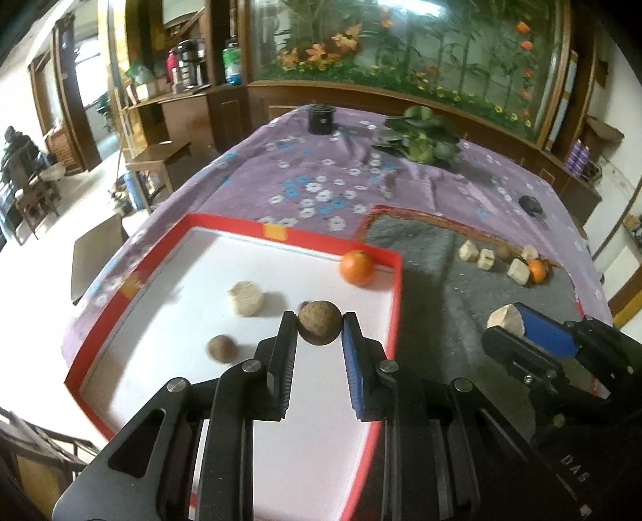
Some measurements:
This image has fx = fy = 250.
Q: If someone accidentally deleted half the image and the green plant at pixel [420, 134] survived, which half went, left or right?
A: left
Q: Sweeping your eyes across the image from right to left, which do you reach first, the round brown fruit at pixel [319, 322] or the green plant at pixel [420, 134]?
A: the green plant
Q: In a horizontally flipped, selfie-style version of this photo, is the red-rimmed white tray at pixel [150, 335] on the left or right?
A: right
Q: Sorting the round brown fruit at pixel [319, 322] and the green plant at pixel [420, 134] by pixel row counted from the top, smallest first, which ends up first in the list: the green plant at pixel [420, 134] or the round brown fruit at pixel [319, 322]?
A: the green plant
